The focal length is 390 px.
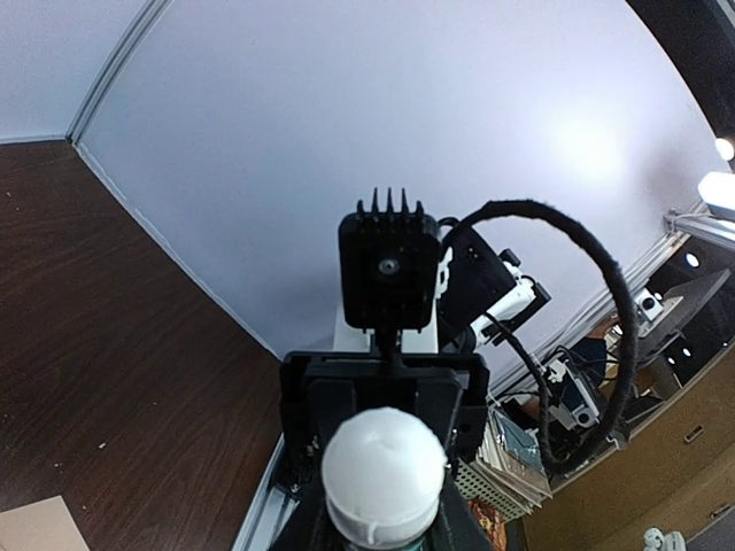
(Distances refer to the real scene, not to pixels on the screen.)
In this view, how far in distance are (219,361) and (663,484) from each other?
2.59 metres

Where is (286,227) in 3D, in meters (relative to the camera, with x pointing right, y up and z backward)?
(-0.161, 0.105, -0.667)

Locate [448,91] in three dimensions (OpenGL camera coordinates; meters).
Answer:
(0.116, 0.320, -0.571)

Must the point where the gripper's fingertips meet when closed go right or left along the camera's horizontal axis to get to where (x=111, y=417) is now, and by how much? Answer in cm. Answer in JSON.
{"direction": "left", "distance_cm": 30.4}

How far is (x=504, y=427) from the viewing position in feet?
2.61

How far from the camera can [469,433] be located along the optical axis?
0.18 meters

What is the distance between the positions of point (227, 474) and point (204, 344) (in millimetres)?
216

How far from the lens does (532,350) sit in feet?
2.30

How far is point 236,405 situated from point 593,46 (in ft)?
2.73

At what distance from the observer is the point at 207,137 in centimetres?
62.4

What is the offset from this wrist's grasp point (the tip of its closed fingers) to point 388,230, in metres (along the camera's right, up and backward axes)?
(0.003, 0.072, -0.036)

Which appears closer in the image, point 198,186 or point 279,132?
point 279,132

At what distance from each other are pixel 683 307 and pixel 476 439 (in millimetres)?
558

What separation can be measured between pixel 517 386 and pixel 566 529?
7.274ft

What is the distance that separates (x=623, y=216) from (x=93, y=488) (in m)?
0.87

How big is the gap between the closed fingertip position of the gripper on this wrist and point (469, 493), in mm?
773

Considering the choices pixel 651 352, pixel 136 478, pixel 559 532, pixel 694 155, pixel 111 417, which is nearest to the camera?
pixel 136 478

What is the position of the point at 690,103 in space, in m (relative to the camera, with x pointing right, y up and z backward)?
(0.598, 0.350, -0.513)

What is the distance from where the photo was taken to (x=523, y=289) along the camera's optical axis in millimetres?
457

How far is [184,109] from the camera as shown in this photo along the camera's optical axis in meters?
0.61

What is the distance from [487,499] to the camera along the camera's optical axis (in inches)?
28.89

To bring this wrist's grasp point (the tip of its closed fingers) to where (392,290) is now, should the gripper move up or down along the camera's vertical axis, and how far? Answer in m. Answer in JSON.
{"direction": "up", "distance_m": 0.052}

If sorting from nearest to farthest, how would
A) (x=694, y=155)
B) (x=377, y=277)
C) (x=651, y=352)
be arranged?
(x=377, y=277) < (x=651, y=352) < (x=694, y=155)

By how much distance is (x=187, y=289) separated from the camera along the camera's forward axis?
618 millimetres

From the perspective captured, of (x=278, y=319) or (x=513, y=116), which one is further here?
(x=278, y=319)

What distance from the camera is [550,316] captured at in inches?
26.57

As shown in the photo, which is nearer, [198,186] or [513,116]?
[513,116]
